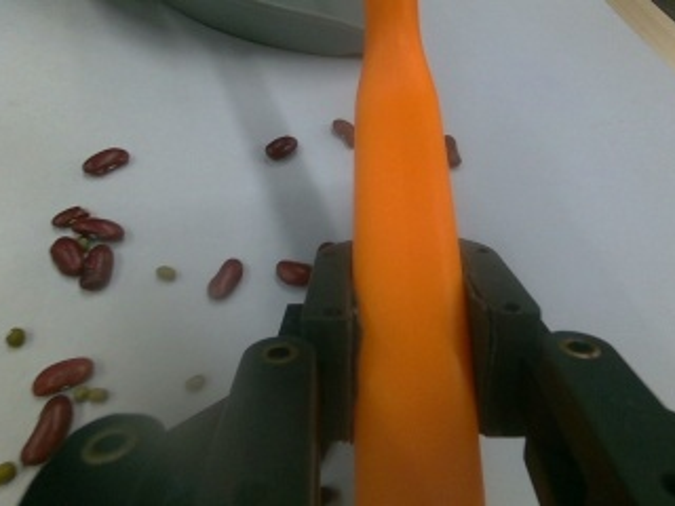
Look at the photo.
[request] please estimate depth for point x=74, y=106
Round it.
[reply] 19 centimetres
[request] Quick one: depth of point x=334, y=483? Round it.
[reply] 12 centimetres
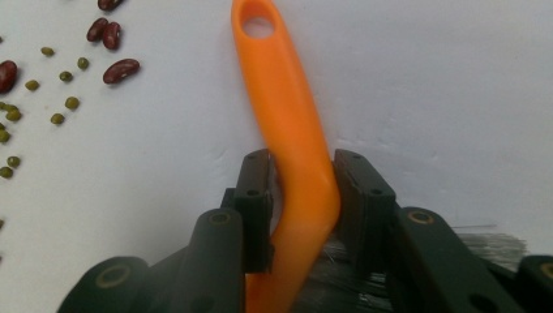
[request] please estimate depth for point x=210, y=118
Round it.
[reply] 12 centimetres
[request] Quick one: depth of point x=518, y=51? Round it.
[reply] 12 centimetres
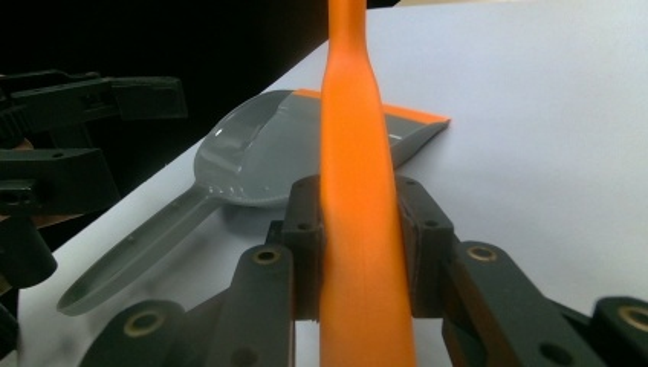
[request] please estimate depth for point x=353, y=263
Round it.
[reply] 8 centimetres
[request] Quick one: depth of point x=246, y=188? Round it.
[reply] 26 centimetres
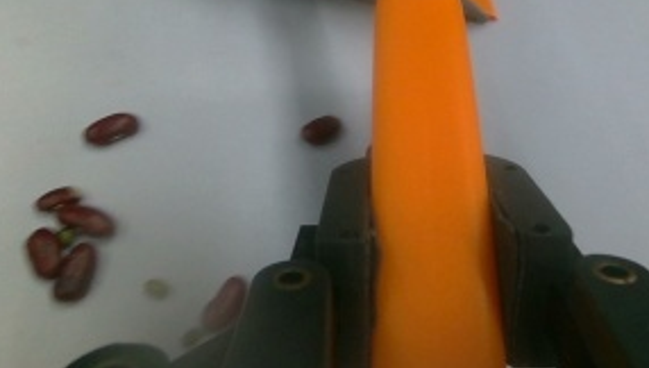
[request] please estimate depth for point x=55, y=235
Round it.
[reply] 15 centimetres
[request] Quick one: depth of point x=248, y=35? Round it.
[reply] 19 centimetres
